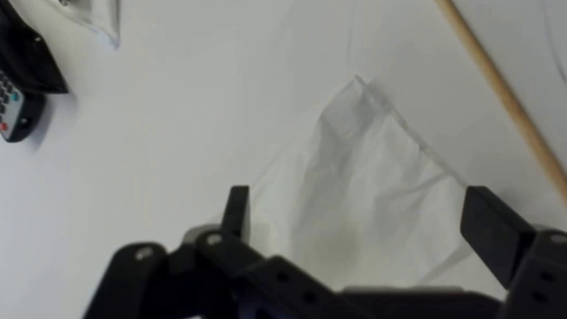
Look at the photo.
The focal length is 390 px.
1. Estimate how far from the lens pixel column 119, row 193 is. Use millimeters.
approximately 292 millimeters
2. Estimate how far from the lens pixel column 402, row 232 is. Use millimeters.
approximately 189 millimeters
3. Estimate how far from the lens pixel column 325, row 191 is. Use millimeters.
approximately 208 millimeters
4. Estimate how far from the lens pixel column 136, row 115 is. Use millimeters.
approximately 280 millimeters
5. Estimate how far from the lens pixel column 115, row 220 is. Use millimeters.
approximately 295 millimeters
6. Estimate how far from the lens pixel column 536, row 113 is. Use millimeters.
approximately 161 millimeters
